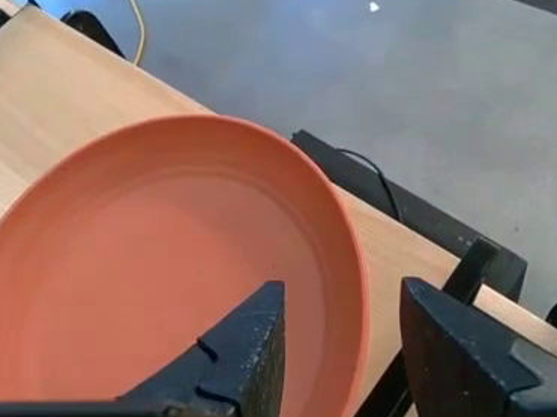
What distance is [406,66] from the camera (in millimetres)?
1583

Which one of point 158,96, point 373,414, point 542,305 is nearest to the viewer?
point 373,414

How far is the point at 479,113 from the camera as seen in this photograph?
1447 millimetres

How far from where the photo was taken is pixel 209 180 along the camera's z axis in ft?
0.779

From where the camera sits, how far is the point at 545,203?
1.281 meters

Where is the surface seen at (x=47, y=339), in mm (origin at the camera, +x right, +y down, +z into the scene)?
(-107, 61, 227)

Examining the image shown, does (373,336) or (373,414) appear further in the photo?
(373,336)

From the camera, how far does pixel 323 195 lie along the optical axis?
202 mm

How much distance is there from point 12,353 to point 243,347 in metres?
0.195

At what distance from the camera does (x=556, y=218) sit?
1.257 meters

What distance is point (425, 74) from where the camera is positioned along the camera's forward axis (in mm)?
1554

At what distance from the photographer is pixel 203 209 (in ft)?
0.770

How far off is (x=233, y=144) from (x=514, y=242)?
47.85 inches

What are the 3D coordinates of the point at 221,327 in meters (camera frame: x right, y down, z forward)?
(-0.009, 0.020, 0.080)

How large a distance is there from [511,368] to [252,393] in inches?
1.38

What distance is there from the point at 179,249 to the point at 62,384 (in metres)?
0.078

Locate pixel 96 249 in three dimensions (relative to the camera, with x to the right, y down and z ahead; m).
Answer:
(-0.088, 0.020, 0.240)

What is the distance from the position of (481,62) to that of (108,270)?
156.4 centimetres

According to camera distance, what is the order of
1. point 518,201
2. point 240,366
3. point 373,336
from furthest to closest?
point 518,201 > point 373,336 > point 240,366

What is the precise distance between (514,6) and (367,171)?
1.131 metres

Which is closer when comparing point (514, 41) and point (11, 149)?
point (11, 149)

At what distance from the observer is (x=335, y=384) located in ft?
0.589

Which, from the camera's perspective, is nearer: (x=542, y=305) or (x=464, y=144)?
(x=542, y=305)
